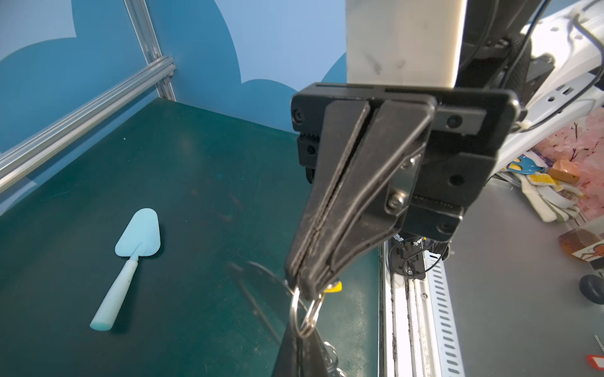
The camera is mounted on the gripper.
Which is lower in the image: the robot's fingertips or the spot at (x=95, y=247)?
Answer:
In the image, the robot's fingertips appear lower than the spot at (x=95, y=247).
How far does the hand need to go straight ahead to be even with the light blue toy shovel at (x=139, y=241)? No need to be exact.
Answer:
That'd be 26 cm.
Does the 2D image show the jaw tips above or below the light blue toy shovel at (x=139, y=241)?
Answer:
The jaw tips appear below the light blue toy shovel at (x=139, y=241) in the 2D image.
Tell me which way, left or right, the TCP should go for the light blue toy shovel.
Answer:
Going by the photo, left.
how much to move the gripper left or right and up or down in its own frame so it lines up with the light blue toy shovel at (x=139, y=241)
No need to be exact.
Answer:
It's 28 cm left and 13 cm down in the gripper's frame.
